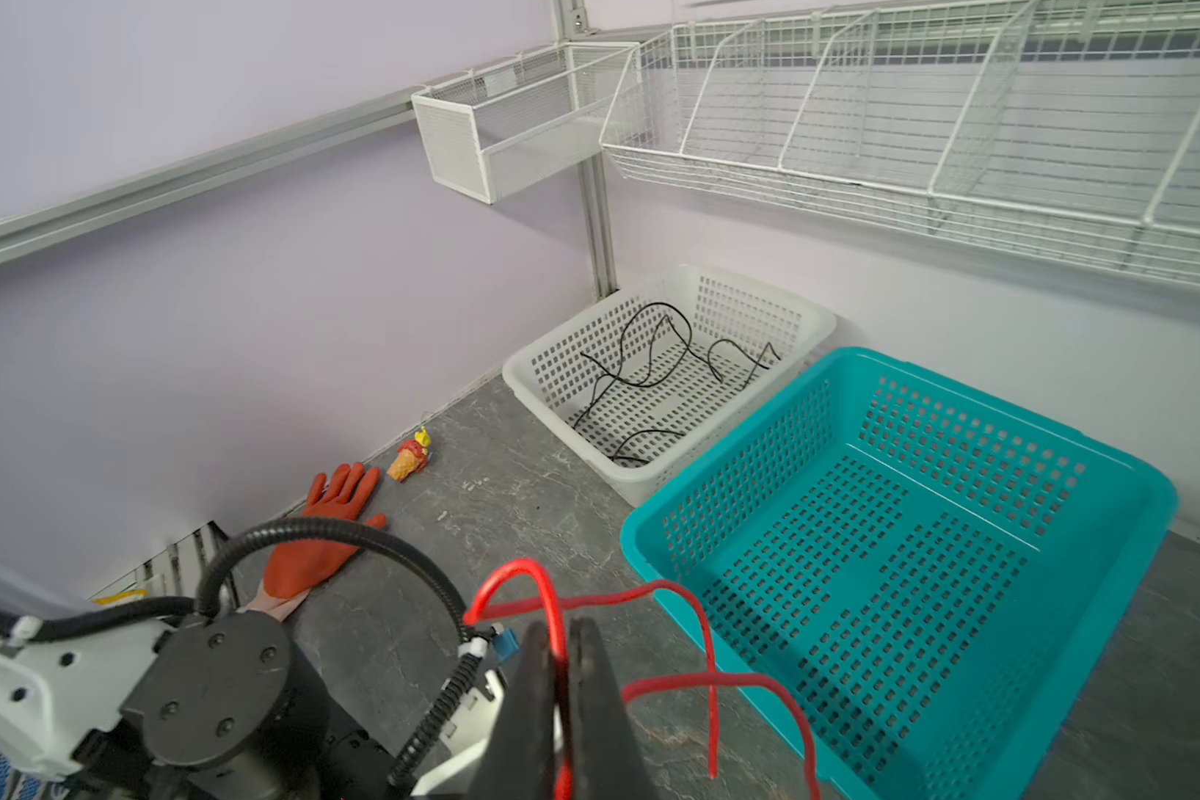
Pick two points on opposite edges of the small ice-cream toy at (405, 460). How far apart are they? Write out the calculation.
Physical span ≈ 6.7 cm
Edges: (388, 474), (430, 441)
Span in the image = √((430 - 388)² + (474 - 441)²) = 53 px
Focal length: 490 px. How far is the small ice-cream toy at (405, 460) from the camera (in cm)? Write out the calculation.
Depth = focal length × physical span / span in the image = 490 × 6.7 / 53 = 61.9 cm
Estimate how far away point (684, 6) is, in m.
0.594
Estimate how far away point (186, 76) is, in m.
0.498
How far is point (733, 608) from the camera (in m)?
0.458
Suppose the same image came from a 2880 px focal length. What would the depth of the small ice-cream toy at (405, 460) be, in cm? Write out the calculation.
Depth = focal length × physical span / span in the image = 2880 × 6.7 / 53 = 364.1 cm
